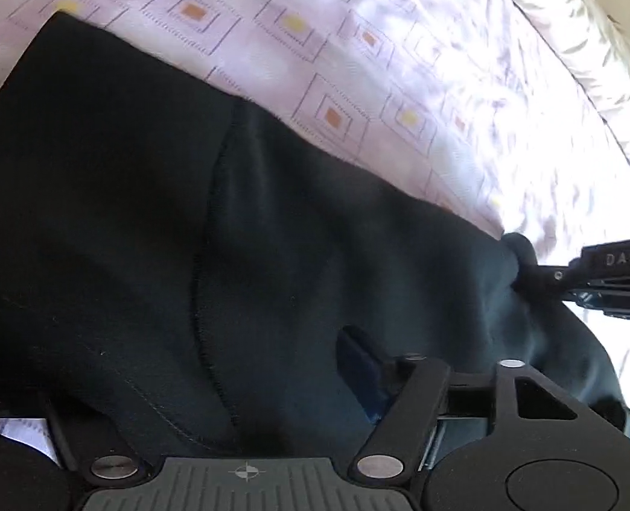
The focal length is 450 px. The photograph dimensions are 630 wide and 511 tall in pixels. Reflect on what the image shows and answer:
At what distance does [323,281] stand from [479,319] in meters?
0.083

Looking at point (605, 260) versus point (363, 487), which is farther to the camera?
point (605, 260)

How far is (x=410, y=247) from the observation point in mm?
192

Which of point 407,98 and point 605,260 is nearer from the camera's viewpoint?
point 605,260

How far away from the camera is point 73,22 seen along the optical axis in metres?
0.128

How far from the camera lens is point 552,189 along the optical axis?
38.3 centimetres

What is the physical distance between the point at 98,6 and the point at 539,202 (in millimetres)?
357

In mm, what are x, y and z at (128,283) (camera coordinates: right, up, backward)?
(-55, -9, -125)

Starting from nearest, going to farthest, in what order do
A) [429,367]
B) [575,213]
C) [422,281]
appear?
[429,367] → [422,281] → [575,213]

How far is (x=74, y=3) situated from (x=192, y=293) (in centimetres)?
14.6

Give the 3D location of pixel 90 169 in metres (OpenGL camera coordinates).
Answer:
(-0.069, 0.027, -0.125)

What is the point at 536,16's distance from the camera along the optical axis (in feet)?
1.715

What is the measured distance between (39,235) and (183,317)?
0.051m

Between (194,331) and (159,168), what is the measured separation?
0.054 meters

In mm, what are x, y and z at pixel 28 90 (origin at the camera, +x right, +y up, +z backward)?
(-91, 54, -116)

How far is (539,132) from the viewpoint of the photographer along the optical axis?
40.4 centimetres

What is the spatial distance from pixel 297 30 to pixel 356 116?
0.062 m

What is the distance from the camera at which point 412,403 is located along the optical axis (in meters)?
0.084

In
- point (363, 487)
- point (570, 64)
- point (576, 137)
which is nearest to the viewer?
point (363, 487)

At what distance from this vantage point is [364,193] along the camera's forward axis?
7.30 inches

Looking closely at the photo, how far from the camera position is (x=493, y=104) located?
0.354 meters

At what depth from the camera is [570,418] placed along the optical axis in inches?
2.99

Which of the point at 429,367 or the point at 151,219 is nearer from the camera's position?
the point at 429,367
